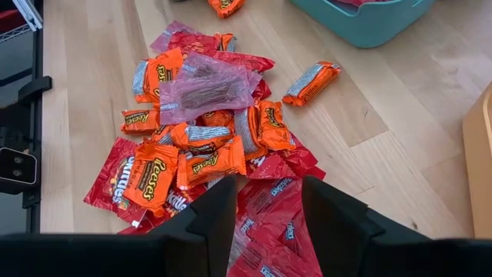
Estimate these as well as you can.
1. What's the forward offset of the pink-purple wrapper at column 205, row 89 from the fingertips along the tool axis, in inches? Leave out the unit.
8.2
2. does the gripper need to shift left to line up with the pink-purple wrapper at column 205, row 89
yes
